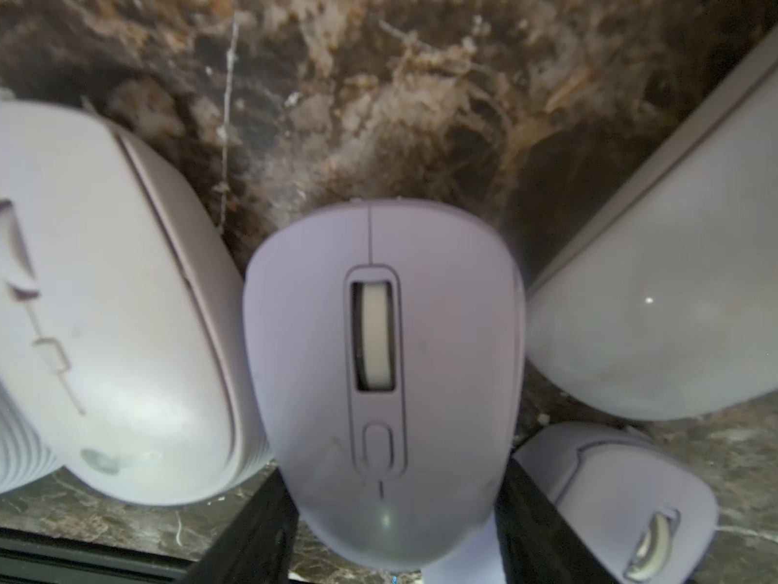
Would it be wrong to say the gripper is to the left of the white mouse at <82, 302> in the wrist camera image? yes
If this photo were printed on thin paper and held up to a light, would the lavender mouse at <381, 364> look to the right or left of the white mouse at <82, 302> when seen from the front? right
